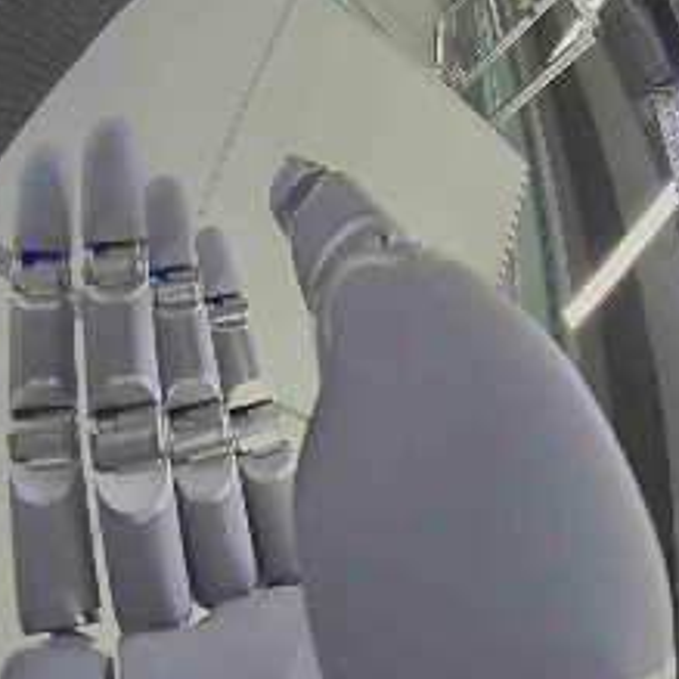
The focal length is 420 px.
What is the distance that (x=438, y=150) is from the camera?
124.1 cm

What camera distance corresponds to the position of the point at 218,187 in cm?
114.3

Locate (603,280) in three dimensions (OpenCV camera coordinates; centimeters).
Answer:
(110.1, -19.4, 155.1)

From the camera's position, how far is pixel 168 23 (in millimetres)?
999

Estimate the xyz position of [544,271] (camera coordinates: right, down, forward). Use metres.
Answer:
(1.269, -0.336, 2.418)

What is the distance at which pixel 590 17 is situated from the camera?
43.50 inches

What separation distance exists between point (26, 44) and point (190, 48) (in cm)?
96.2

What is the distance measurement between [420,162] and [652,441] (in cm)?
167.1

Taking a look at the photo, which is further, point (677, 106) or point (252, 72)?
point (252, 72)

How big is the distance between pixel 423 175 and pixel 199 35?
74.4 centimetres

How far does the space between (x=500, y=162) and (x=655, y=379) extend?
1383 millimetres

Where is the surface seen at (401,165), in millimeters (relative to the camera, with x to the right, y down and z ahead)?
(189, -421, 1226)

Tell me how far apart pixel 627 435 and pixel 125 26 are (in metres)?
2.545

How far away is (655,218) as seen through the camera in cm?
140.1

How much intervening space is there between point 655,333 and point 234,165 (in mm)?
2146

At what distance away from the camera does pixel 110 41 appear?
3.126ft

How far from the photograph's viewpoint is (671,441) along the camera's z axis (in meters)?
1.683

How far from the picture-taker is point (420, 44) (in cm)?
270.6

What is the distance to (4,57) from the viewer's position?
0.208 m
